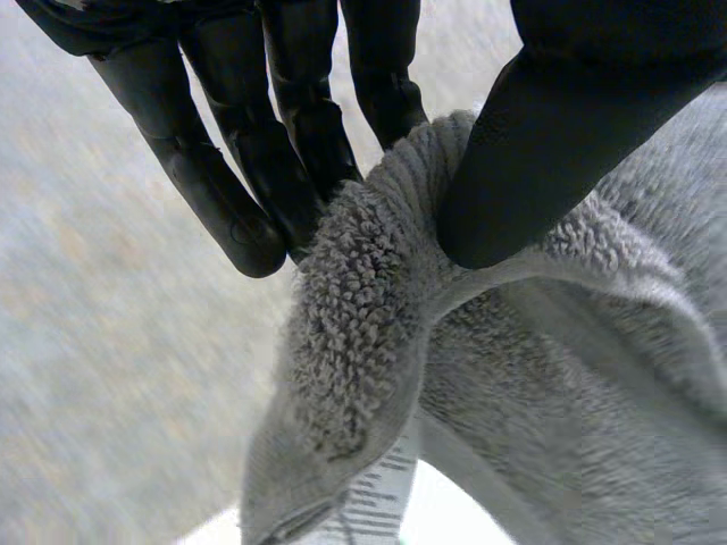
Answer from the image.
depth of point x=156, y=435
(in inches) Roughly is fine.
About 25 in from the camera.
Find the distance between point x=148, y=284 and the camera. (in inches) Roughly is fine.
Maybe 25 in.
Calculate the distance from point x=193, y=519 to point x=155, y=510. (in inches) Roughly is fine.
Estimated: 2 in.
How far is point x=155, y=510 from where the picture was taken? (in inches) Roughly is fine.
The depth is 24 in.
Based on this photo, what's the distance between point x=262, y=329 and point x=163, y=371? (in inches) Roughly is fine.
It's about 6 in.
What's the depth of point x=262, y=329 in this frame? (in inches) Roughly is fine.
Depth: 27 in.
